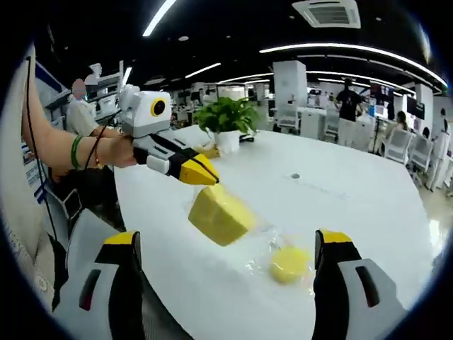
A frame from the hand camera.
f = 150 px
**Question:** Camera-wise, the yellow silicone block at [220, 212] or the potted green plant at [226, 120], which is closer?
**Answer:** The yellow silicone block

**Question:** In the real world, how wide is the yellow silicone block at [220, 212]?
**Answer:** Approx. 8.6 cm

